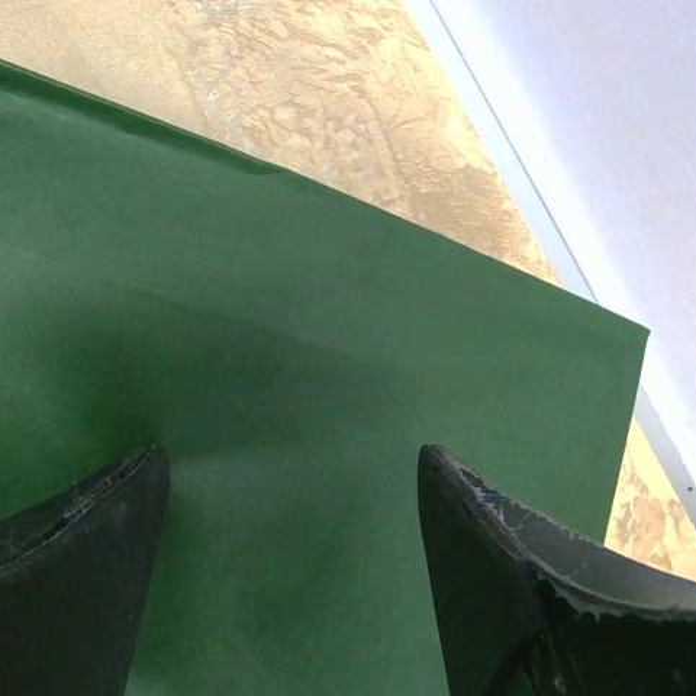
For alignment with the green paper at (x=57, y=289), what lateral step should the arm take?

left 59 millimetres

depth of the green paper at (x=57, y=289)

about 157 millimetres

